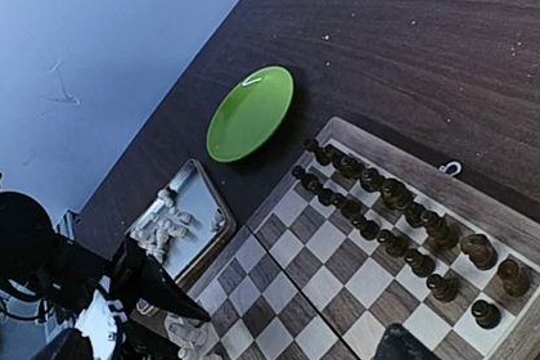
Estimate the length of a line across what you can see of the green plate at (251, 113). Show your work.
True size ~ 15.3 cm
Edge pixels: (211, 158), (288, 71)
Apparent size = sqrt((288 - 211)**2 + (158 - 71)**2) = 116 px
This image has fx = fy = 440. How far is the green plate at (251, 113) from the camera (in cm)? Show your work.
Distance = focal length * true size / apparent size = 440 * 15.3 / 116 = 58.0 cm
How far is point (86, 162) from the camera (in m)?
0.894
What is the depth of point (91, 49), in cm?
84.7
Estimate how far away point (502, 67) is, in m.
0.335
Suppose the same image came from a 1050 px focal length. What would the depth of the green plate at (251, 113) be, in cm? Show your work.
Distance = focal length * true size / apparent size = 1050 * 15.3 / 116 = 138.5 cm
